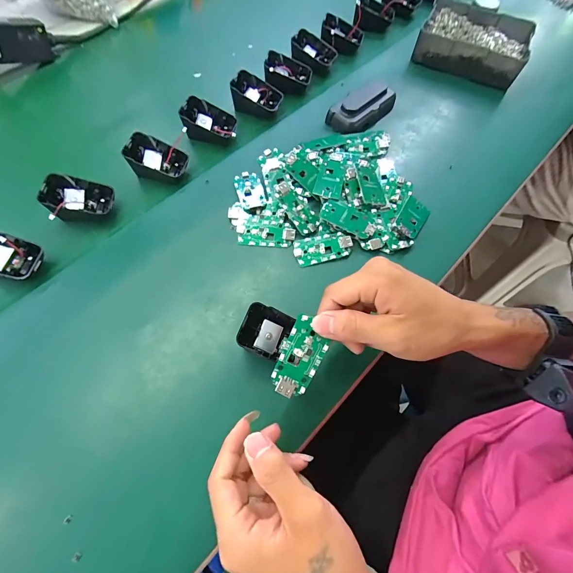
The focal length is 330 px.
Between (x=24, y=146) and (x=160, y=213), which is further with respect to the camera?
(x=24, y=146)

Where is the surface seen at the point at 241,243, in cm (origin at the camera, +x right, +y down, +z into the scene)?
(-5.0, -4.8, 36.8)

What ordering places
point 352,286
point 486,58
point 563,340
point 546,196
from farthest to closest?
point 546,196 → point 486,58 → point 563,340 → point 352,286

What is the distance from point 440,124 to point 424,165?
0.078m

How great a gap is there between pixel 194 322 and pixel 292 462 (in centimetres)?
15.7

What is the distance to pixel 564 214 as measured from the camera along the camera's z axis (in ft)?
2.255

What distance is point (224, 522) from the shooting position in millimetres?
199

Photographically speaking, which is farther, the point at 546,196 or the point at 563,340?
the point at 546,196

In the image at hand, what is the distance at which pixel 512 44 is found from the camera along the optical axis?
517 mm

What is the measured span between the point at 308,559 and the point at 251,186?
0.348m

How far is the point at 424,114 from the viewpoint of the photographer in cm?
47.8

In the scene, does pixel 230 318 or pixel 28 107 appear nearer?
pixel 230 318

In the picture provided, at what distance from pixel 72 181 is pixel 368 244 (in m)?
0.344

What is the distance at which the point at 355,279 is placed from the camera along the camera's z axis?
0.238m

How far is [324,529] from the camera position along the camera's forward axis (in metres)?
0.193

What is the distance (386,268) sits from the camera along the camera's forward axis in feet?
0.771

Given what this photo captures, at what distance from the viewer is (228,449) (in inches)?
8.93

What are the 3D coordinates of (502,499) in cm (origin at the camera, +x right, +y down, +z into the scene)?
(22.0, 21.7, 33.3)

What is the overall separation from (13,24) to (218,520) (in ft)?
2.252

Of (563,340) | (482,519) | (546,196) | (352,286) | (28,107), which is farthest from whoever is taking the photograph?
(546,196)

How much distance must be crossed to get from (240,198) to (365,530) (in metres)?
0.461

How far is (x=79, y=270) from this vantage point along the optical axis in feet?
1.209

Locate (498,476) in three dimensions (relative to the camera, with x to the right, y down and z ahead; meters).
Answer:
(0.226, 0.202, 0.349)
